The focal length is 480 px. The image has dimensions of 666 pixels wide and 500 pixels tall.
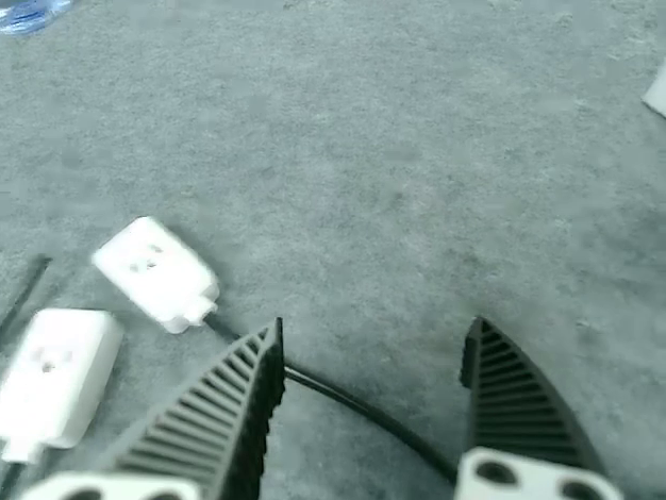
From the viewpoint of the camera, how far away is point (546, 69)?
290mm

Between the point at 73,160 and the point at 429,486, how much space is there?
23.9 centimetres

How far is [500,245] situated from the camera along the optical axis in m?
0.224

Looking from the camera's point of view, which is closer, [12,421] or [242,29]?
[12,421]

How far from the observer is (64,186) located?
0.253 m

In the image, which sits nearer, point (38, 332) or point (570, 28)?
point (38, 332)

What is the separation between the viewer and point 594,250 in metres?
0.221

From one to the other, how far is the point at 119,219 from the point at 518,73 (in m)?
0.241

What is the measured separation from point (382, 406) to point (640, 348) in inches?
4.23

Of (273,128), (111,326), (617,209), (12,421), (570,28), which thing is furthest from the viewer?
(570,28)

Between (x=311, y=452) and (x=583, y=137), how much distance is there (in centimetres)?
21.3

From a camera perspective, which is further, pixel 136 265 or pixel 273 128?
pixel 273 128

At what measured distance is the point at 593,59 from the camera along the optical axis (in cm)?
29.4

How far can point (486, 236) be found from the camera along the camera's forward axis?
8.92 inches

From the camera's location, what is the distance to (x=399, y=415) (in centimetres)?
18.4

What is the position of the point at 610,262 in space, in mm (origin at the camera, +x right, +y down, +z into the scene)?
(125, 5, 217)

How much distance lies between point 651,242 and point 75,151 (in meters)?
0.298

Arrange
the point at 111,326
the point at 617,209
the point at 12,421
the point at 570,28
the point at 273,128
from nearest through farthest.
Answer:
the point at 12,421 < the point at 111,326 < the point at 617,209 < the point at 273,128 < the point at 570,28

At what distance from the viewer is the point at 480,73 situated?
0.290 m

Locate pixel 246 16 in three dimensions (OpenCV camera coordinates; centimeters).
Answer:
(-5.9, -16.0, 33.0)

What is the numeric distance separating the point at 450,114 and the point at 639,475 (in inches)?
7.55

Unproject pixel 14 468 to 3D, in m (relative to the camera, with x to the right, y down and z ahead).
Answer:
(-0.109, 0.075, 0.163)

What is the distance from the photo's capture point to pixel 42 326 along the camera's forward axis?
18.7 centimetres
